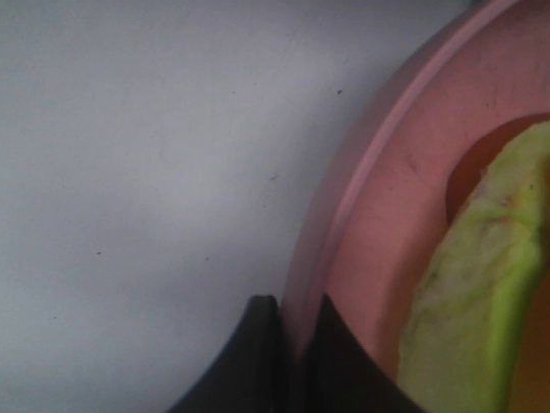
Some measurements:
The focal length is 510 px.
distance camera to the spot at 240,386 = 3.1 inches.
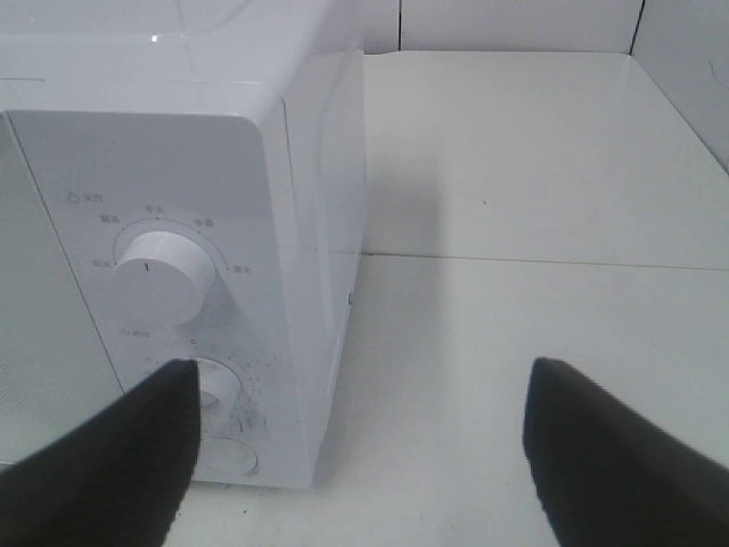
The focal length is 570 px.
distance camera to the spot at 379,307 = 19.2 inches.
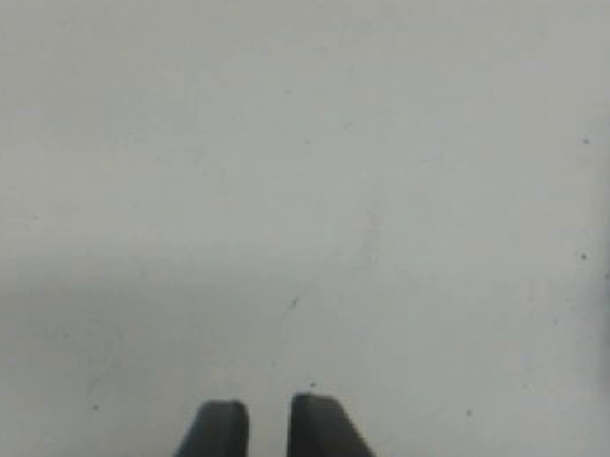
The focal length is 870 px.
distance camera to the spot at 598,244 = 12.0 inches.
